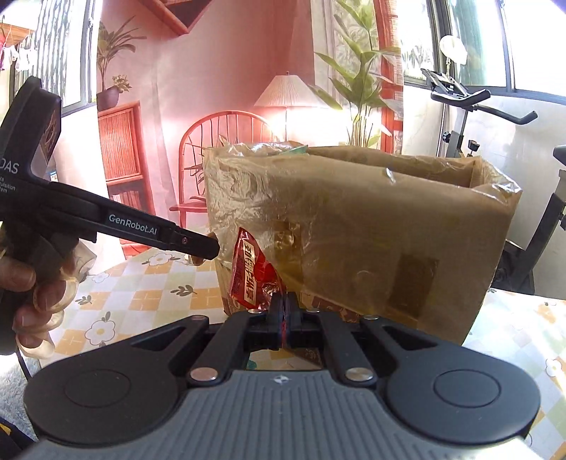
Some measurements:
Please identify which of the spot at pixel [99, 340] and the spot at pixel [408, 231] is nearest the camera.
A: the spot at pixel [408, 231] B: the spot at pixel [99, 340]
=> A
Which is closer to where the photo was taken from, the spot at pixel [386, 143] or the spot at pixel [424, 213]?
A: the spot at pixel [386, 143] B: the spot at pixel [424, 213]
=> B
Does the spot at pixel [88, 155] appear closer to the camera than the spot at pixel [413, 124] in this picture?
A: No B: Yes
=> B
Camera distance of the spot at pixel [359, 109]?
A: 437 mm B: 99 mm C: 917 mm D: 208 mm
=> C
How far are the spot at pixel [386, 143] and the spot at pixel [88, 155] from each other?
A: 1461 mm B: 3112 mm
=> A
